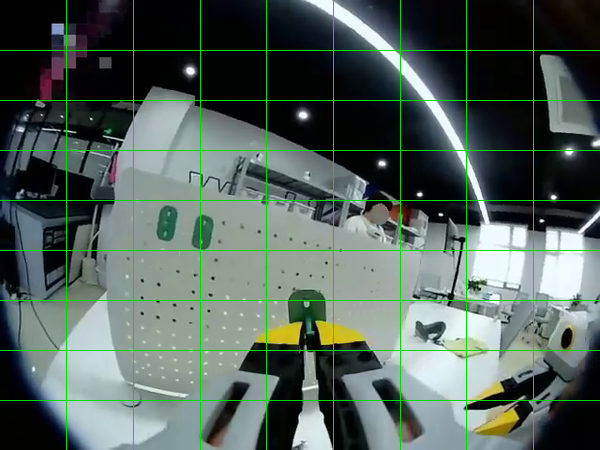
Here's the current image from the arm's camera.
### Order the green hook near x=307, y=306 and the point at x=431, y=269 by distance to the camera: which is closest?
green hook near x=307, y=306

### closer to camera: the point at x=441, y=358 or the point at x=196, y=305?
point at x=196, y=305

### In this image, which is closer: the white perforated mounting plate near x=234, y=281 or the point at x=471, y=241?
white perforated mounting plate near x=234, y=281

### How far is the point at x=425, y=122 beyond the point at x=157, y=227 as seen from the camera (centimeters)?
190.6

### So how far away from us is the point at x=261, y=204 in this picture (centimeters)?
27.5

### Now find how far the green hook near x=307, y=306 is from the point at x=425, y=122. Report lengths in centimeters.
304.2

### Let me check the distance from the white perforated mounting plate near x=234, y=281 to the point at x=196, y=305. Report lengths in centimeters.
6.8

